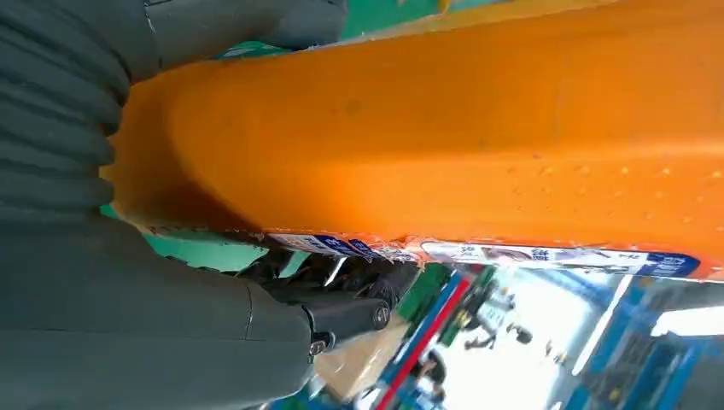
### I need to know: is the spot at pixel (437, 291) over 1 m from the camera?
Yes

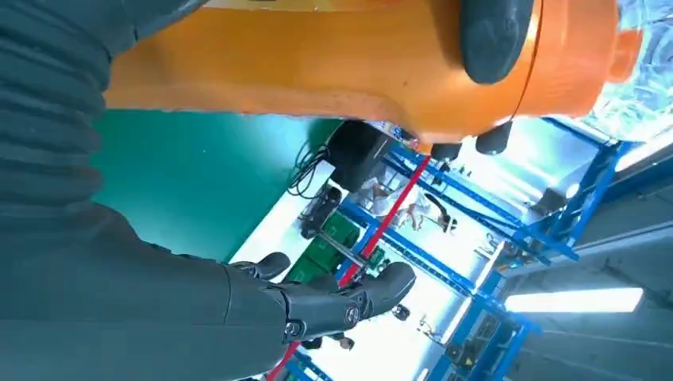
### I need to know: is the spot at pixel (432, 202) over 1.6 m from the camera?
Yes

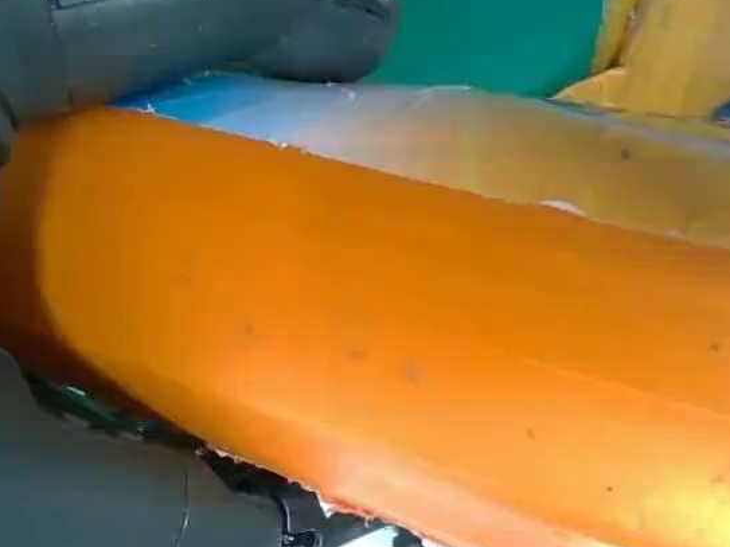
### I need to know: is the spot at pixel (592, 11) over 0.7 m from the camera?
No

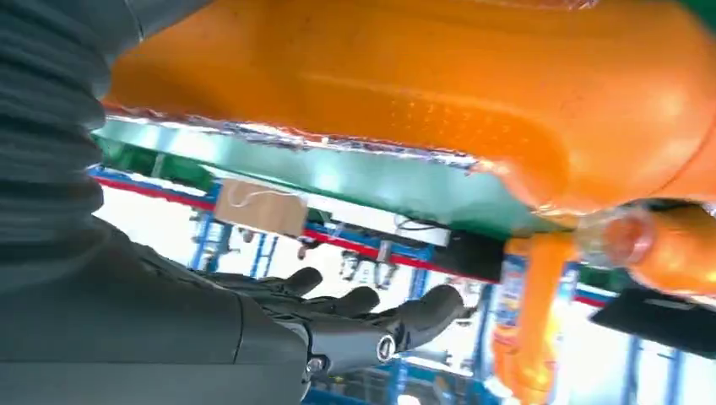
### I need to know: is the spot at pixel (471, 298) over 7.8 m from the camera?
No

